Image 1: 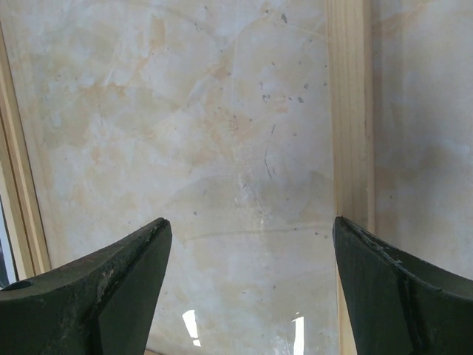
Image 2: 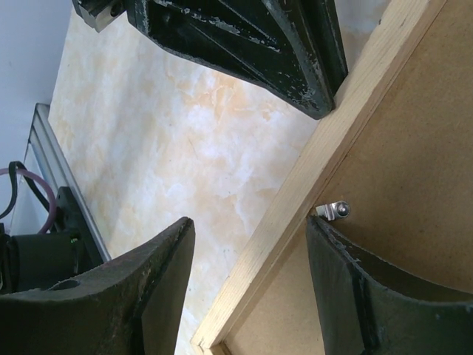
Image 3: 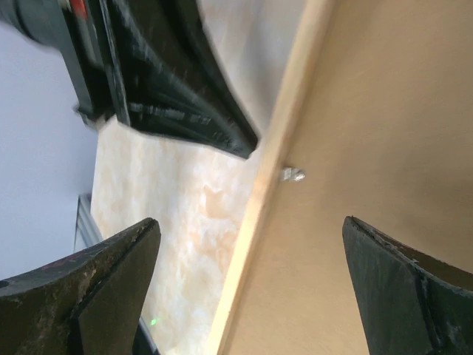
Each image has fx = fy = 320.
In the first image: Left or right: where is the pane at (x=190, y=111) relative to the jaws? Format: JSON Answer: {"value": "left"}
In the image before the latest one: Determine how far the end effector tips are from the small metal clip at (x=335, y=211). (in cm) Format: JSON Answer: {"value_cm": 3.9}
